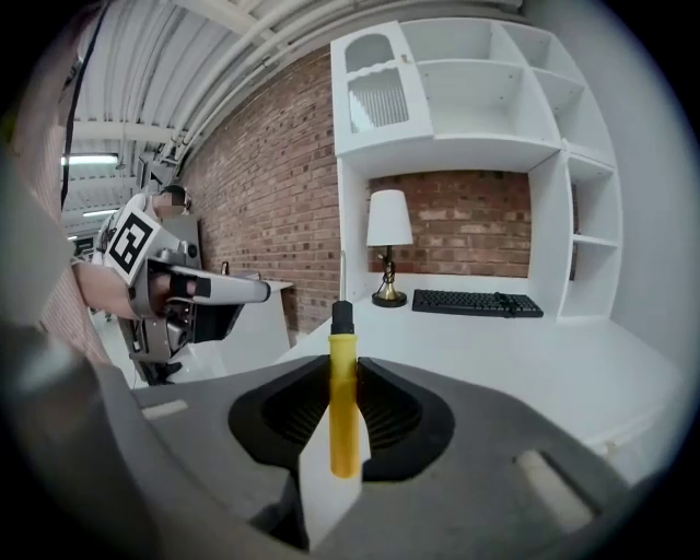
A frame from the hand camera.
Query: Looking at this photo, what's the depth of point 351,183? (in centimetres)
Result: ~54.7 cm
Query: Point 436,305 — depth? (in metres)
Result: ~0.477 m
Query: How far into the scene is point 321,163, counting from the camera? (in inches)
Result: ~31.9 in
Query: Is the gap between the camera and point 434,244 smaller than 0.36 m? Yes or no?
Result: No
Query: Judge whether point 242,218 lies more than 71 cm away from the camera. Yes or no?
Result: Yes
